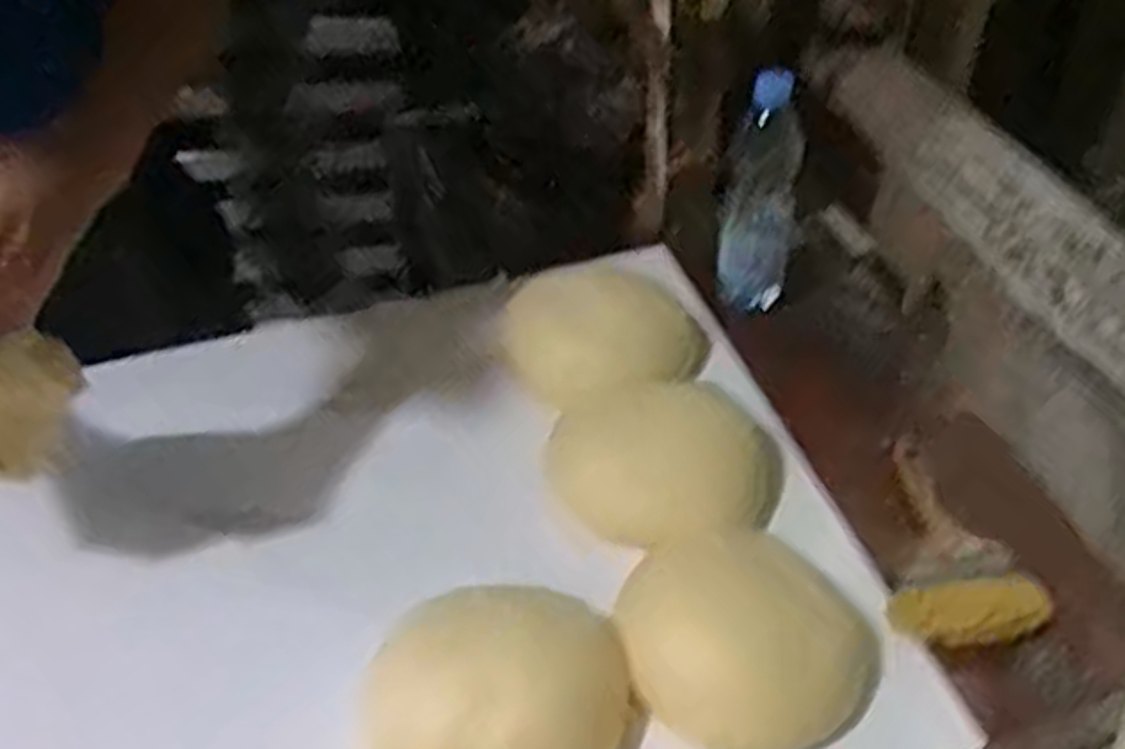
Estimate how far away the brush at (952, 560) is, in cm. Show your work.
Edges: (892, 448), (1048, 621)
True size across the view ≈ 18.8 cm
Size in pixels = sqrt((1048 - 892)^2 + (621 - 448)^2) = 233 px
Focal length ≈ 1100 px
Distance = focal length * true size / size in pixels = 1100 * 18.8 / 233 = 88.8 cm
